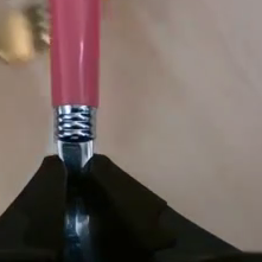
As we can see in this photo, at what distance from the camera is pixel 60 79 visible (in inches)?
4.09

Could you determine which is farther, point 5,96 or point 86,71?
point 5,96

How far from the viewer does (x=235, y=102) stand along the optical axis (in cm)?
14.3

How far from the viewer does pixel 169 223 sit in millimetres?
72

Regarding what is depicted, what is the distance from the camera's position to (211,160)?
0.141 m

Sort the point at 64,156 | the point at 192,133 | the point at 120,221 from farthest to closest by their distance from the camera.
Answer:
the point at 192,133 → the point at 64,156 → the point at 120,221

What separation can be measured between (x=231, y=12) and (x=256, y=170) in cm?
5.7

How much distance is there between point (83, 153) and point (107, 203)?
25 millimetres

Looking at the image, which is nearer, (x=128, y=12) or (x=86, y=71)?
(x=86, y=71)

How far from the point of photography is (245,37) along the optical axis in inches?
5.77

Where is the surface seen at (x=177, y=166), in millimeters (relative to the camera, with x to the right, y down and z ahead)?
(15, 12, 142)

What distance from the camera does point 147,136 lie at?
14.5 centimetres

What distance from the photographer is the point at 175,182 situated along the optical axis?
14.1 centimetres

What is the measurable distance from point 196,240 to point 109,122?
8.5 centimetres

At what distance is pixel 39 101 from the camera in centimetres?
15.3

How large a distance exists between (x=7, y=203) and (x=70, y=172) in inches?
2.28

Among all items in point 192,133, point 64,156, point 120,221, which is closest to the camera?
point 120,221

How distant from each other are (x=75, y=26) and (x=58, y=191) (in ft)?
0.155

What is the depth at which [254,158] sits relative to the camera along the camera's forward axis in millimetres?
139

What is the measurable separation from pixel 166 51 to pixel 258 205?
61 mm

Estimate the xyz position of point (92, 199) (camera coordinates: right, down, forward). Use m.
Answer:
(-0.009, 0.016, 0.091)

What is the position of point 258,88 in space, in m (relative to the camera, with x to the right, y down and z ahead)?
(0.042, -0.015, 0.143)

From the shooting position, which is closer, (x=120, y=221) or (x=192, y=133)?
(x=120, y=221)
